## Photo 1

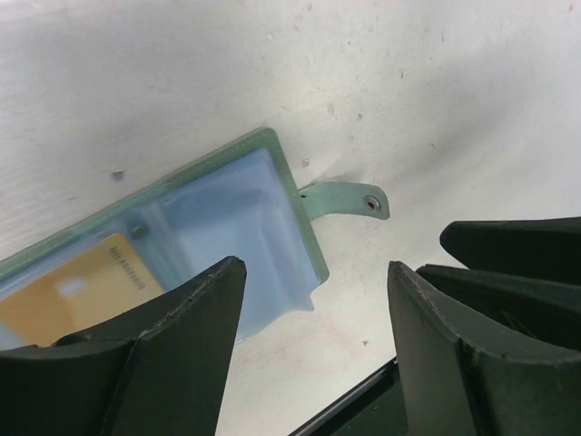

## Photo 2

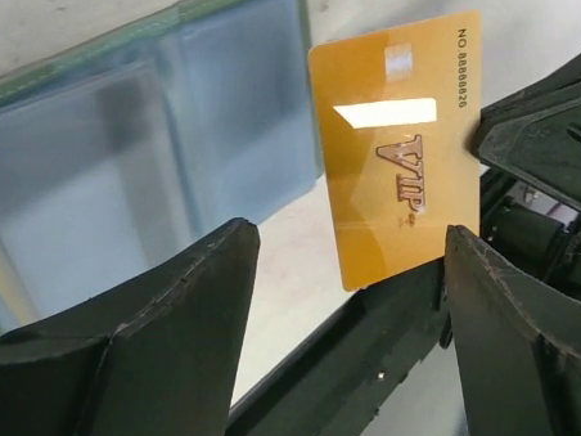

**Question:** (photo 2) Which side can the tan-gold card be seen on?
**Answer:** Right

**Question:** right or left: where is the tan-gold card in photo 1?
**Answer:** Left

